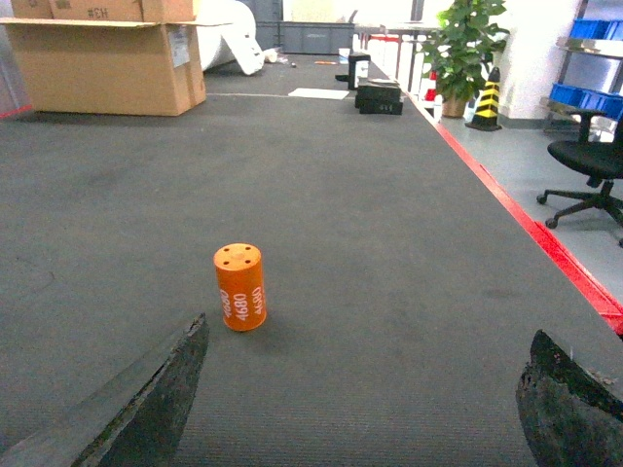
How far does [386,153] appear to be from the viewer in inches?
36.07

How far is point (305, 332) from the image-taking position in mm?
403

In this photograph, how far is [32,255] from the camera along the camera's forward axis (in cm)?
51.5

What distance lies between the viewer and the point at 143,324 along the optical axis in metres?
0.41

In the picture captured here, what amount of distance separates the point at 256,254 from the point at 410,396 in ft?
0.63

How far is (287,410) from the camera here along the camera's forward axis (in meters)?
0.33

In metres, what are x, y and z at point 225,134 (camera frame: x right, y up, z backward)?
(-0.243, 0.277, -1.012)

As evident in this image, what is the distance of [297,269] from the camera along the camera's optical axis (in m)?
0.50

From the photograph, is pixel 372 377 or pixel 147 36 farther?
pixel 147 36

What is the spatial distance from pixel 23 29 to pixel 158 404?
1386mm

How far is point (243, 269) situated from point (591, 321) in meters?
0.38

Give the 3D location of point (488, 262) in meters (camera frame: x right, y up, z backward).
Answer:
(0.228, -0.028, -0.526)

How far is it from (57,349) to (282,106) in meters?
1.10

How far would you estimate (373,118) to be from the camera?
1185 mm

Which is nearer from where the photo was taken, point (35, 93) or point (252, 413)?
point (252, 413)

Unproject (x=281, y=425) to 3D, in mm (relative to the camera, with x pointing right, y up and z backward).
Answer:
(-31, -153, -322)

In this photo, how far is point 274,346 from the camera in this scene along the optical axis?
38.6cm

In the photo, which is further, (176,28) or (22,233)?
(176,28)

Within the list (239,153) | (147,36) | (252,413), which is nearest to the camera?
(252,413)

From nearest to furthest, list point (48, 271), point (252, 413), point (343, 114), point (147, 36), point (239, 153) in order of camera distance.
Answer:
point (252, 413), point (48, 271), point (239, 153), point (147, 36), point (343, 114)

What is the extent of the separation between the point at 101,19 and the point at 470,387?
1.26 meters

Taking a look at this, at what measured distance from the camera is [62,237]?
55.6cm

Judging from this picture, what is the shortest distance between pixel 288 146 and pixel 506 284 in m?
0.62
